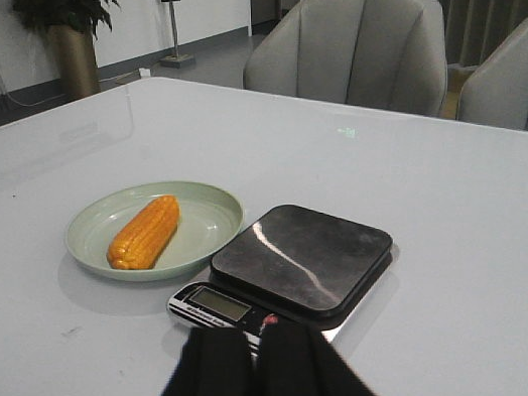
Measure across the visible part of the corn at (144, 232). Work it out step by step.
True span ≈ 4.5 cm
Edges: (131, 220), (162, 250)
Apparent span = √((162 − 131)² + (250 − 220)²) = 43 px
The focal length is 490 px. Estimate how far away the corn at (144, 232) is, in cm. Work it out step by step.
Depth = focal length × true span / apparent span = 490 × 4.5 / 43 = 51.3 cm
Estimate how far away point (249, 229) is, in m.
0.510
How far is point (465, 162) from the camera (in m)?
0.712
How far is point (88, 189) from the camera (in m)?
0.704
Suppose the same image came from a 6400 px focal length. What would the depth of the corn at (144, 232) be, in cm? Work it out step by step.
Depth = focal length × true span / apparent span = 6400 × 4.5 / 43 = 669.8 cm
